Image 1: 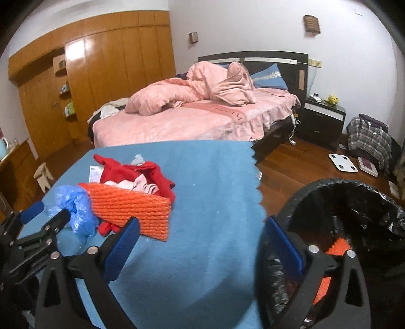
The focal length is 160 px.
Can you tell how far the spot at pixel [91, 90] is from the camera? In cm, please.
199.1
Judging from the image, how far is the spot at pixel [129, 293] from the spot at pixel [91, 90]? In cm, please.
315.3
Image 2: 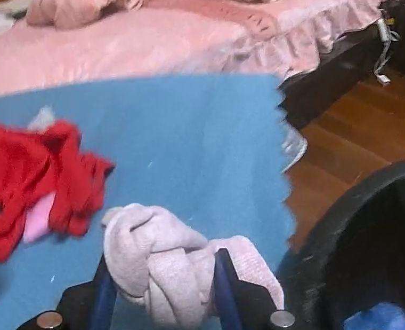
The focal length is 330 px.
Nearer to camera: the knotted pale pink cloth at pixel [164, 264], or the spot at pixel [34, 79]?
knotted pale pink cloth at pixel [164, 264]
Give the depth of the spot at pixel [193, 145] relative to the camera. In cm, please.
31.2
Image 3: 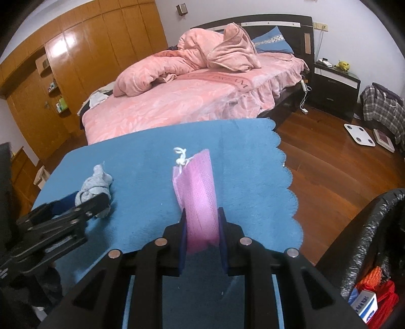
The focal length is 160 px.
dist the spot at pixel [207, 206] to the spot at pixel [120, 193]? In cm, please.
14.4
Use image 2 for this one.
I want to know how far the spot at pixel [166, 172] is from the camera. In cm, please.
28.6
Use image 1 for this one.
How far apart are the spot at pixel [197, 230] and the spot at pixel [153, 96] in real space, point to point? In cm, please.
93.1
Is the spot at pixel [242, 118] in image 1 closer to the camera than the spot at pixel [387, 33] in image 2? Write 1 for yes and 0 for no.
1
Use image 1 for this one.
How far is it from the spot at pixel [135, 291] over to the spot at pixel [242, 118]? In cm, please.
90.8
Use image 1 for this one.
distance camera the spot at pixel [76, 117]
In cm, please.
207.0
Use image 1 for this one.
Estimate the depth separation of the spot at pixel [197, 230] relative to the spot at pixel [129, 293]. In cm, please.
7.7
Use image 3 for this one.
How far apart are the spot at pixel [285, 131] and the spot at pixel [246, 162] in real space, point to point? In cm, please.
101.2
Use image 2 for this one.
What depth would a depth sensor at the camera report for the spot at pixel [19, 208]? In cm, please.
23.8
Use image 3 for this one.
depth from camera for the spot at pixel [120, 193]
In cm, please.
19.0
